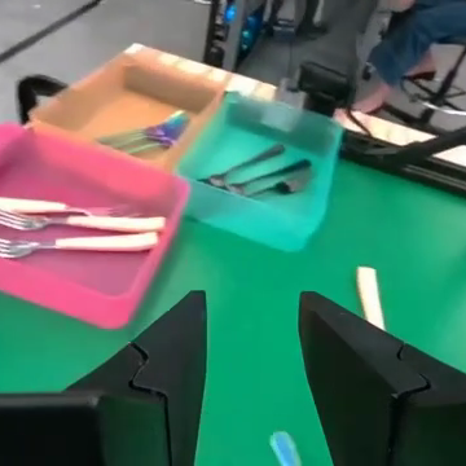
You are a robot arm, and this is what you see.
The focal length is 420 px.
[INFO] lateral gap from the jaws to the tan-handled fork @ (100, 245): 14 cm to the left
[INFO] the tan-handled fork @ (100, 245) approach depth from the fingertips: 34 cm
